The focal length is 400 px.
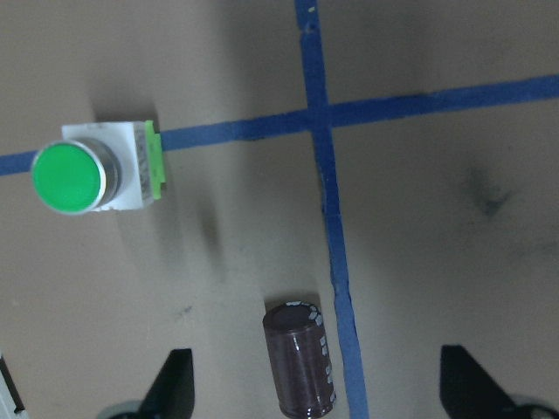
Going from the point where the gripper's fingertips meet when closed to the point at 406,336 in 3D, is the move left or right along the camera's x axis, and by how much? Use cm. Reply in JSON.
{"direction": "right", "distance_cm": 5.5}

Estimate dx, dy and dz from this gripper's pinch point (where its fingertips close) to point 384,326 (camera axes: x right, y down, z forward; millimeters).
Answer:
(43, 5, 57)

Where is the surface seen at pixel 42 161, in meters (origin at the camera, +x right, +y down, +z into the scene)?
(-0.084, -0.016, 0.141)

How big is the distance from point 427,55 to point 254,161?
9.4 centimetres

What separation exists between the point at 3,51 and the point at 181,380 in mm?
174

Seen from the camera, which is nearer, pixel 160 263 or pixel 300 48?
pixel 300 48

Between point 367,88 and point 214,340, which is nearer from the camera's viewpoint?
point 367,88

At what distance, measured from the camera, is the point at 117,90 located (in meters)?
0.192

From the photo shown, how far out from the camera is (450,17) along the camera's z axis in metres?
0.181

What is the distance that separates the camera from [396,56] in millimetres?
186

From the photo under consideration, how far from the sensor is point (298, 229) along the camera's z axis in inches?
8.12

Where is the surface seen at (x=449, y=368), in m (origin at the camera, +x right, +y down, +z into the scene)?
(0.057, 0.055, 0.138)

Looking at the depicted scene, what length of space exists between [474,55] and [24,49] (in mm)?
209

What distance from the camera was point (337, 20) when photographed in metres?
0.183

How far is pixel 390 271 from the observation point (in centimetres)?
21.0

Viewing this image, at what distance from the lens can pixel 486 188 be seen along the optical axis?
199mm

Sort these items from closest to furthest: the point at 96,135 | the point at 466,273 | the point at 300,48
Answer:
1. the point at 96,135
2. the point at 300,48
3. the point at 466,273

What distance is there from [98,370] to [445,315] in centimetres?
19.4

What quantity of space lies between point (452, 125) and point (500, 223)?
5.6 cm

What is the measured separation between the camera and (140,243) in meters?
0.210

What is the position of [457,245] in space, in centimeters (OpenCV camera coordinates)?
(8.9, 1.9, 20.6)

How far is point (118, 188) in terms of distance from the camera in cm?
15.5

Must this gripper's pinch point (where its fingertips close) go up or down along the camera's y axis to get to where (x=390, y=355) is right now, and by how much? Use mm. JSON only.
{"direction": "down", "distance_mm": 22}

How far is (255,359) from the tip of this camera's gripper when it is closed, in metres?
0.074

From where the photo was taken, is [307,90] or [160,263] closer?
[307,90]

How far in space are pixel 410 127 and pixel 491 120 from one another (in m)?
0.038

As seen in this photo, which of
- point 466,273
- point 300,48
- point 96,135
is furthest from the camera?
point 466,273
